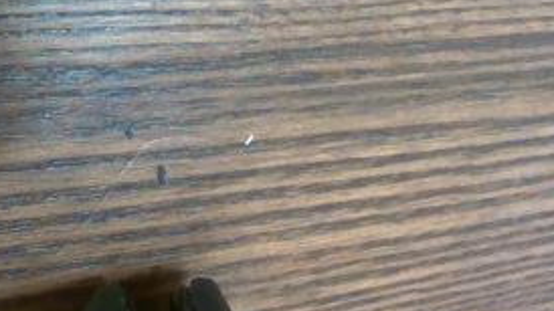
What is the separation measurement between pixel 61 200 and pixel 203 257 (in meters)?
0.03

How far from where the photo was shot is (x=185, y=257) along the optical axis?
0.10 m

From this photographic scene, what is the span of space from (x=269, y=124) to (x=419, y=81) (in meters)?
0.03

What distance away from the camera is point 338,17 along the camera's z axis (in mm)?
102

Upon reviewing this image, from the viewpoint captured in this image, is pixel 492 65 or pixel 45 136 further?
pixel 492 65

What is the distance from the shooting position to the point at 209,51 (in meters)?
0.09

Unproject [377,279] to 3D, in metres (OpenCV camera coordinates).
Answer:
(0.016, 0.021, 0.123)

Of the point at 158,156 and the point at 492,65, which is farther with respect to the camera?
the point at 492,65

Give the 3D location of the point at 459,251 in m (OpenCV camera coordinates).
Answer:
(0.032, 0.017, 0.131)

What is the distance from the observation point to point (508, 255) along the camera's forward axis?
0.14 m

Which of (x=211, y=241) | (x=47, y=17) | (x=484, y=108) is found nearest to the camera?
(x=47, y=17)

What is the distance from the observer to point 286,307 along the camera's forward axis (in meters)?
0.11

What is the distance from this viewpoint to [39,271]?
8.9cm

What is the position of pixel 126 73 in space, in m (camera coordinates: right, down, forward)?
(-0.020, -0.011, 0.087)

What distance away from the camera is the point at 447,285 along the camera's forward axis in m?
0.13

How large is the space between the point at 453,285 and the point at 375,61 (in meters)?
0.05

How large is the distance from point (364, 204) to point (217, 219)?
27mm

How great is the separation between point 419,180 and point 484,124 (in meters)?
0.02

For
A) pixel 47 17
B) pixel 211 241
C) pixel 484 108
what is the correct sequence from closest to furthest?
1. pixel 47 17
2. pixel 211 241
3. pixel 484 108

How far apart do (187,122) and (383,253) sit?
46 mm

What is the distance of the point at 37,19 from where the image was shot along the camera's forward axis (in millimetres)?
78

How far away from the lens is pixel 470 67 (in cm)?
11.9

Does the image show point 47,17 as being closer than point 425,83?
Yes
